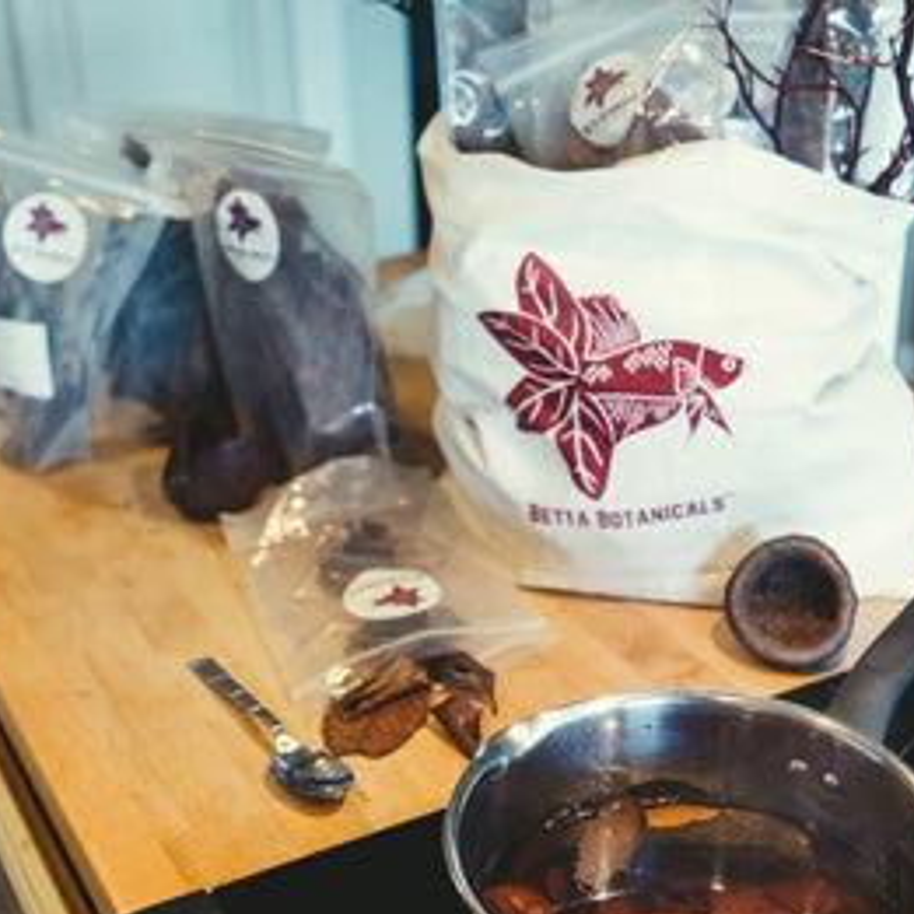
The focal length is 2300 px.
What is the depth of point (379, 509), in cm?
129.4
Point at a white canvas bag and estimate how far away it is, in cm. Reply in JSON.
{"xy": [674, 369], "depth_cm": 113.5}
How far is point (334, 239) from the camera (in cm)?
133.9
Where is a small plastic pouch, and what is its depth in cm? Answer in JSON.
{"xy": [43, 285], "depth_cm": 135.6}
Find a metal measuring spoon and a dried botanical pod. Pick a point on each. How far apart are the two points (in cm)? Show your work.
Metal measuring spoon: pixel (288, 751), depth ≈ 107.7 cm
Dried botanical pod: pixel (376, 726), depth ≈ 110.4 cm
Difference in the image plane ≈ 4.1 cm
Depth difference = 110.4 - 107.7 = 2.7 cm
Straight-line distance = √(difference in the image plane² + depth difference²) = √(4.1² + 2.7²) = 4.9 cm
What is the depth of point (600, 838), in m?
0.971
